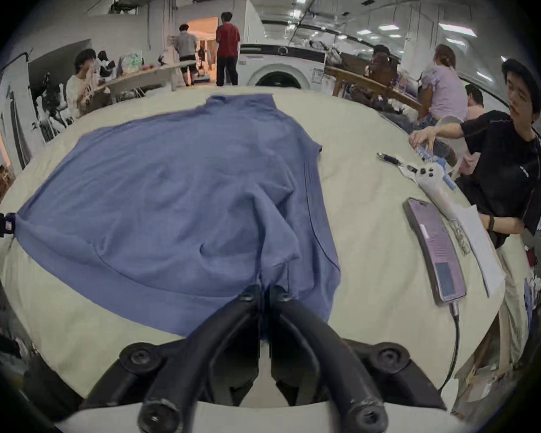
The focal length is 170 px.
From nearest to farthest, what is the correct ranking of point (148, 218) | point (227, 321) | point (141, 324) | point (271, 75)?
point (227, 321) < point (141, 324) < point (148, 218) < point (271, 75)

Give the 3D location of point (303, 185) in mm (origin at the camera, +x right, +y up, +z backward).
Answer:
(40, 36, -201)

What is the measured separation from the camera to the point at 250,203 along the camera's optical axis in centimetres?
17.1

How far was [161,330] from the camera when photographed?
98 millimetres

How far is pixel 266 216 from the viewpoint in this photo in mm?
151

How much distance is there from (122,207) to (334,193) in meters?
0.266

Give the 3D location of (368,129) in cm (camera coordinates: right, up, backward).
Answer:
(29.1, 25.4, -41.8)

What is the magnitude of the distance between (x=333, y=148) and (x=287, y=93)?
52.2 centimetres

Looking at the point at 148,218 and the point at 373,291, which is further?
the point at 148,218

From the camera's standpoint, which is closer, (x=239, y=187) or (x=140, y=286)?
(x=140, y=286)

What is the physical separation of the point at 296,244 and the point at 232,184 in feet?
0.333

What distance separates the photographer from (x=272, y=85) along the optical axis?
992mm

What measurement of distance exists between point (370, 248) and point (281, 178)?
0.425 ft

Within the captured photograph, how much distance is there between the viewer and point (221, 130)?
0.916 feet

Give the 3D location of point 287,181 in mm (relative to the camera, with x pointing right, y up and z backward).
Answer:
(20, 40, -198)

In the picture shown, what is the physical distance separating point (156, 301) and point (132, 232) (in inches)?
3.36

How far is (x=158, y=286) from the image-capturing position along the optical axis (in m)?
0.113

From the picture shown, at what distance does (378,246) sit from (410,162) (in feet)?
0.987

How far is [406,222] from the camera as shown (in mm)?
191

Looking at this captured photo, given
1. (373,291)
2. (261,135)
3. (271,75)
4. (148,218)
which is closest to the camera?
(373,291)

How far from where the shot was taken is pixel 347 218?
185 mm

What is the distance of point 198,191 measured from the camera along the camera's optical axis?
0.184 meters

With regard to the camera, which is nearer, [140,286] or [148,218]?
[140,286]
